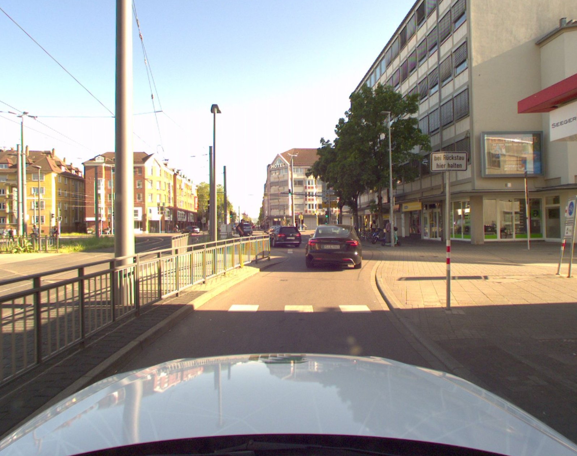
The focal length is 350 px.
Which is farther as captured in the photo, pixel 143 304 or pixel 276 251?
pixel 276 251

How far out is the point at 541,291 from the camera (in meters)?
7.52

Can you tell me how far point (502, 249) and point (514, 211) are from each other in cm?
502

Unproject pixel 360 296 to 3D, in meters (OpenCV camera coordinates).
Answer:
(1.44, 1.39, 7.35)

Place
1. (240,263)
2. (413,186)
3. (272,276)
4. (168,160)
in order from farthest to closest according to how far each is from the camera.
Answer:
(413,186), (168,160), (240,263), (272,276)

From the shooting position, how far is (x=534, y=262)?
13.4 m

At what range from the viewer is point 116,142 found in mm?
6146

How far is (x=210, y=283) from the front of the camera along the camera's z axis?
27.2ft

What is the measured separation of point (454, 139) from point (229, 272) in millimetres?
20824

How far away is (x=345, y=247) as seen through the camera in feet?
35.5

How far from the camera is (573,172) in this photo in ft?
69.1

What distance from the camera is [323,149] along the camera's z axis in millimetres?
34640

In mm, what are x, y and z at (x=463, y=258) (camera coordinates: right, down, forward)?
(7198, 1244, 14990)

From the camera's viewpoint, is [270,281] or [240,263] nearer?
[270,281]

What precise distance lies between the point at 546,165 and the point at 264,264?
804 inches

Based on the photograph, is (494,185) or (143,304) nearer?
(143,304)

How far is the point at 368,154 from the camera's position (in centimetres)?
2712

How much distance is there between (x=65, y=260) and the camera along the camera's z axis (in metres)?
14.7

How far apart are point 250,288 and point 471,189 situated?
1986cm

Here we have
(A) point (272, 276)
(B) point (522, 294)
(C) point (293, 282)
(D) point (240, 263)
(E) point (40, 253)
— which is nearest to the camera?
(B) point (522, 294)

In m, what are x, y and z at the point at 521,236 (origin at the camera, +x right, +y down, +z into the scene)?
(14.51, 0.53, 22.84)

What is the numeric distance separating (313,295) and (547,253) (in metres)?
15.2

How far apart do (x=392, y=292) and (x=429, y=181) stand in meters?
23.1
